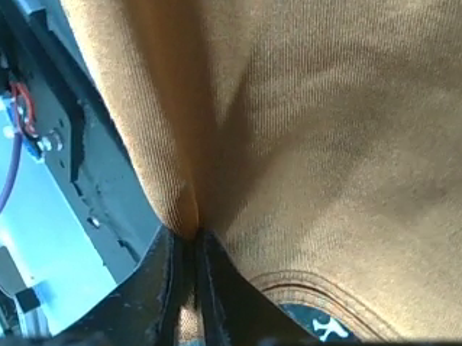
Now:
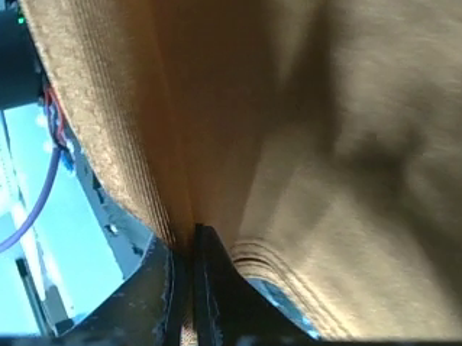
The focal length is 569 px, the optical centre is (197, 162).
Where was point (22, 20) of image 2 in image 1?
out of view
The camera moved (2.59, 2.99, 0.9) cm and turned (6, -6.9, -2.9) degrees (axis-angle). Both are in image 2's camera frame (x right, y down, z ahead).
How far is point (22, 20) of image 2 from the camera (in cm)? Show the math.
Same point in image 1: out of view, so can't triangulate
Estimated depth ≈ 35.5 cm
